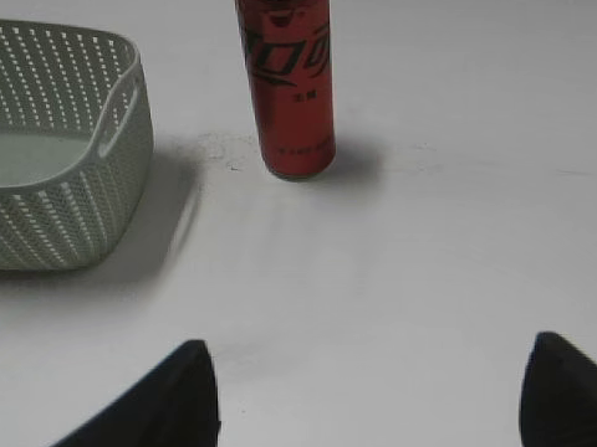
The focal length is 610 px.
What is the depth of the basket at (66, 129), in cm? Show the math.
Physical size ≈ 16.3 cm
Opposite edges: (65, 26), (65, 268)
Size in pixels = 268 - 26 = 242 px
Depth = focal length · physical size / size in pixels = 610 · 16.3 / 242 = 41.1 cm
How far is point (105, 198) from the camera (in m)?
0.349
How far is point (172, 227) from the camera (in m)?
0.408
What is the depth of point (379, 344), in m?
0.354
